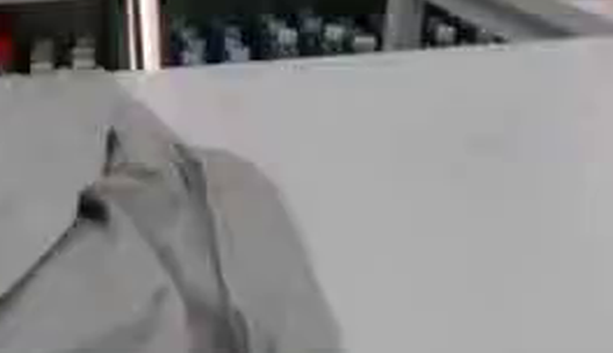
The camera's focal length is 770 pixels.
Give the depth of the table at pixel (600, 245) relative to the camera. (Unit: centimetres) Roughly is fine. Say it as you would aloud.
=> thirty-six centimetres
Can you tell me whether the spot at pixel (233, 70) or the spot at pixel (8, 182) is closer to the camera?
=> the spot at pixel (8, 182)
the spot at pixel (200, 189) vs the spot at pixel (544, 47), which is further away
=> the spot at pixel (544, 47)
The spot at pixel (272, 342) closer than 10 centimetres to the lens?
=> no
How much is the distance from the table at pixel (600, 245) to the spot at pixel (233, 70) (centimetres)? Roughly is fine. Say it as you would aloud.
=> twenty-eight centimetres
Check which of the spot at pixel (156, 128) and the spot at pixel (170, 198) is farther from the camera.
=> the spot at pixel (156, 128)
